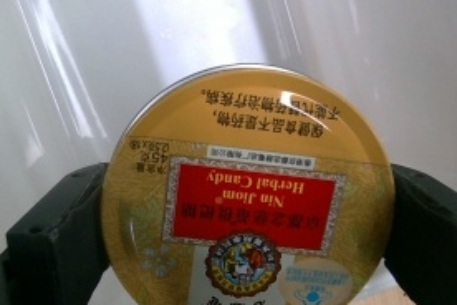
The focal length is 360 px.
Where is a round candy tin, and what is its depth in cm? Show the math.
Pixel: (249, 196)
Opposite edges: (105, 187), (389, 223)
Span in the image = sqrt((389 - 105)^2 + (223 - 187)^2) = 286 px
Physical span ≈ 6.7 cm
Distance from the camera = focal length * physical span / span in the image = 360 * 6.7 / 286 = 8.4 cm
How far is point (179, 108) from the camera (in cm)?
7.7
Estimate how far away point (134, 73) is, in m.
0.21
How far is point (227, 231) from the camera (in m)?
0.08
